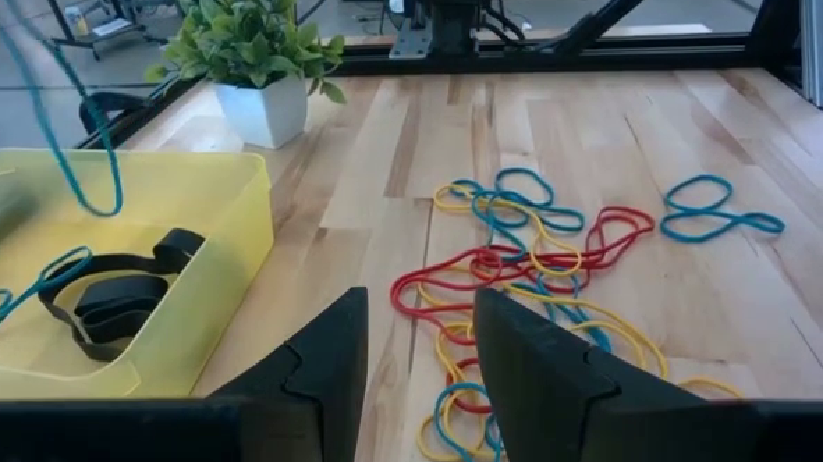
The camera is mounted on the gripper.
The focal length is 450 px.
**Question:** What lateral offset separates the translucent yellow bin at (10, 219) from the gripper's fingertips? Give it in cm. No need to be exact.
**Answer:** 33 cm left

